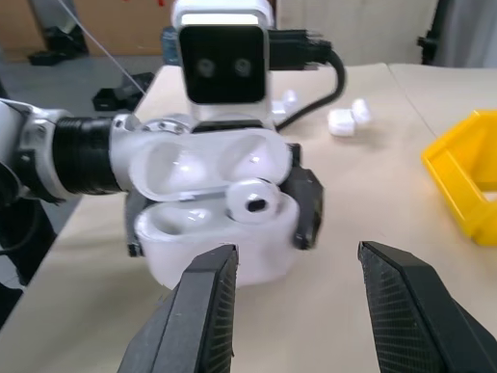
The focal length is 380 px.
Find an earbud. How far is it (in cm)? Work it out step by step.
Pixel: (252, 199)
Edges: (226, 201), (278, 201)
Size in pixels = 278 - 226 = 52 px
Real size: about 2.0 cm
Depth = focal length * real size / size in pixels = 380 * 2.0 / 52 = 14.6 cm
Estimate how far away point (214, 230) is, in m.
0.14
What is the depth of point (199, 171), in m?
0.16
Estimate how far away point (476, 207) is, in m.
0.32
